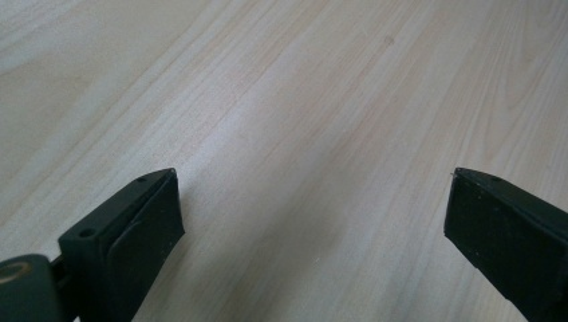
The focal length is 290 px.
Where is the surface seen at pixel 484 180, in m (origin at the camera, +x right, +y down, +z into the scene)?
(0.053, 0.005, 0.077)

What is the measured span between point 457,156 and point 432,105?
30 millimetres

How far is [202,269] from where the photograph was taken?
10.9cm

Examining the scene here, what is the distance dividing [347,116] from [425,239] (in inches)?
2.70

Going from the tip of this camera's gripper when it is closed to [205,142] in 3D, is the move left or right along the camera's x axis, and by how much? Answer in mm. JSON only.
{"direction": "left", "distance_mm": 42}

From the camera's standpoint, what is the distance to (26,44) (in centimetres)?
11.5

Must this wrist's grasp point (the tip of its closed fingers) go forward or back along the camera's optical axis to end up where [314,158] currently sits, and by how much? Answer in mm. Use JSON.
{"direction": "forward", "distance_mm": 18}

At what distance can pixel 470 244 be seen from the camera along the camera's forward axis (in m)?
0.08

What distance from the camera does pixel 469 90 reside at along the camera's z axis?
0.17 meters

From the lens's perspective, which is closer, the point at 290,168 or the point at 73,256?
the point at 73,256

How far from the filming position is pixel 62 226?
0.10 meters

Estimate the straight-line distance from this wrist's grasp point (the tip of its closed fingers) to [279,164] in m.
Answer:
0.02

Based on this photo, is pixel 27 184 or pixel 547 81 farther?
pixel 547 81

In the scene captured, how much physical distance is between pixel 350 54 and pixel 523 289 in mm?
123

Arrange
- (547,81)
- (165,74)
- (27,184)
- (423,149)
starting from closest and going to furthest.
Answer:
(27,184) → (165,74) → (423,149) → (547,81)

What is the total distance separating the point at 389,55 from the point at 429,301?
0.406 feet

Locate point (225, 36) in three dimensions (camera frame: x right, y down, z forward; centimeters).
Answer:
(-2.8, -5.9, 13.7)

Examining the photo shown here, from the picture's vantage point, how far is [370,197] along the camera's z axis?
13.4cm

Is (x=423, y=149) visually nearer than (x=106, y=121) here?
No

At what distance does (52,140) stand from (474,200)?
0.14 m

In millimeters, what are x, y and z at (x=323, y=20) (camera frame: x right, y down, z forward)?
(21, -74, 154)

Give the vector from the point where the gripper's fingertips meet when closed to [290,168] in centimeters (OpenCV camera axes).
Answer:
(-0.7, -0.4, 1.4)

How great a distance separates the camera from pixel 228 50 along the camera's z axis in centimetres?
13.6

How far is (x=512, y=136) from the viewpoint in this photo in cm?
16.5

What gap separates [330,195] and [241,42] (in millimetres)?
83

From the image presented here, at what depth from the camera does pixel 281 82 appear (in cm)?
13.8

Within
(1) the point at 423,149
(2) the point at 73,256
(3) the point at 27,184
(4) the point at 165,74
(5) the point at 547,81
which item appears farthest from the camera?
(5) the point at 547,81
